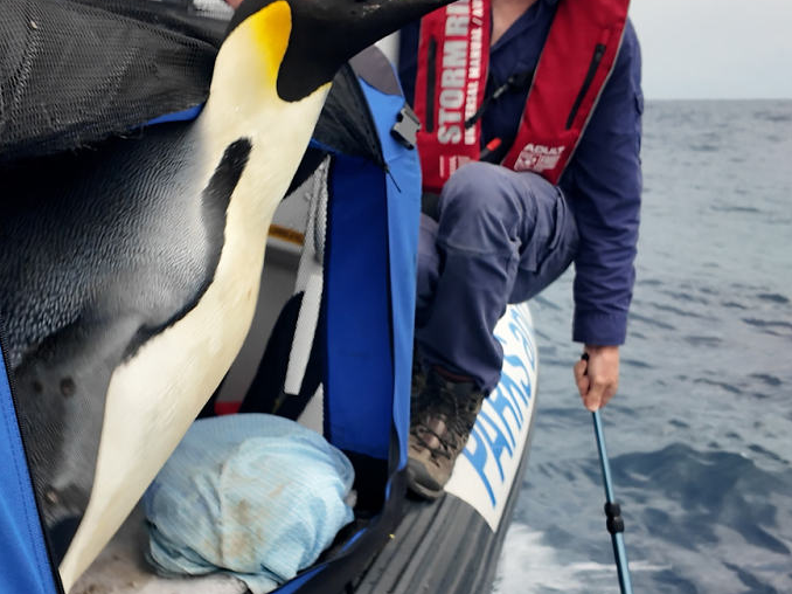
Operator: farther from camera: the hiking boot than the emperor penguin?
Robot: yes
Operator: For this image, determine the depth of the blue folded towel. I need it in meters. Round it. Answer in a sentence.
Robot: The blue folded towel sits 1.5 metres from the camera.
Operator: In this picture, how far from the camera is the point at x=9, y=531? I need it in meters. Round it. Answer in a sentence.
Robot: The point at x=9, y=531 appears at a camera distance of 1.0 metres.
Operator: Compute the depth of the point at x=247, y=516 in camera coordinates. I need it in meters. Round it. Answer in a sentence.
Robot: In this image, the depth of the point at x=247, y=516 is roughly 1.5 metres.
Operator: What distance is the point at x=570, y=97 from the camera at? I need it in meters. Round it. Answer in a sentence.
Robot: Relative to the camera, the point at x=570, y=97 sits at a depth of 2.3 metres.
